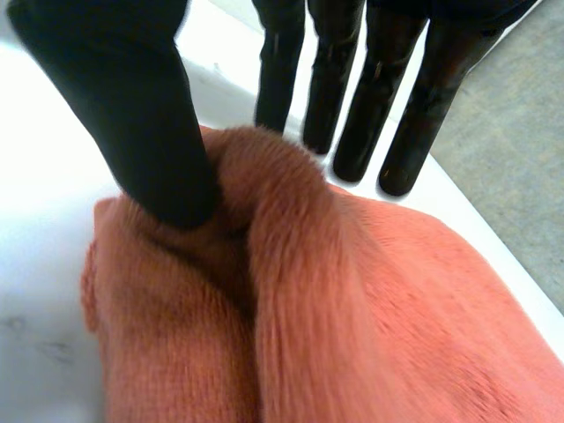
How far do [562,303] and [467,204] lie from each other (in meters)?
0.216

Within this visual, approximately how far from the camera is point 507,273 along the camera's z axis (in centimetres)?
50.4

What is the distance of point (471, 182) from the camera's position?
2.274ft

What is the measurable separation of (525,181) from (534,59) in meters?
0.242

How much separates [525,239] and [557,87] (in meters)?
0.278

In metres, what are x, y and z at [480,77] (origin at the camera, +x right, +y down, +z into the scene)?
(0.429, -0.280, 0.732)

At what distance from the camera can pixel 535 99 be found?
2.087ft

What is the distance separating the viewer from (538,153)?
2.003 feet

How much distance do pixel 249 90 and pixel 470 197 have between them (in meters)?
0.521

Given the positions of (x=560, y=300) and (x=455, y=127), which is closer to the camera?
(x=560, y=300)

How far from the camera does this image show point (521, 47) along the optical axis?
68.0 cm

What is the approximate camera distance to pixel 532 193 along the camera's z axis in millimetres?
603

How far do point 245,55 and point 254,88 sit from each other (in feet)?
0.271

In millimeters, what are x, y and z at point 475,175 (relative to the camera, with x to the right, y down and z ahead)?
(393, -66, 690)

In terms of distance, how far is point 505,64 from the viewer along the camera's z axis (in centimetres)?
69.7

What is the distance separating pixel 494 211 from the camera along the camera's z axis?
645 millimetres

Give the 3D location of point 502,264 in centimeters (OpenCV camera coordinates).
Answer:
(33.6, 8.4, 51.7)

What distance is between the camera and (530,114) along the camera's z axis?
25.08 inches
